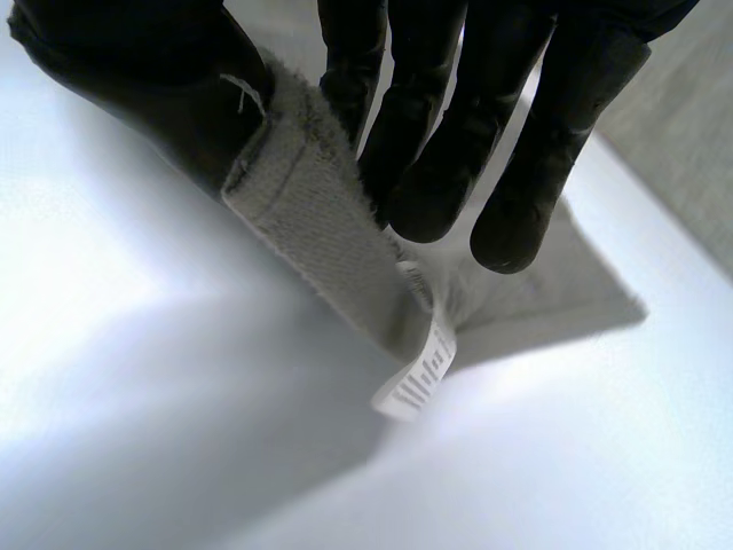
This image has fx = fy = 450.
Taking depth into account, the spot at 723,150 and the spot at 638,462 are 43.5 centimetres apart.
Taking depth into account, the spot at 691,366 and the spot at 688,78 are 37.8 centimetres apart.
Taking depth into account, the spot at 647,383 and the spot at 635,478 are 8.8 centimetres apart.
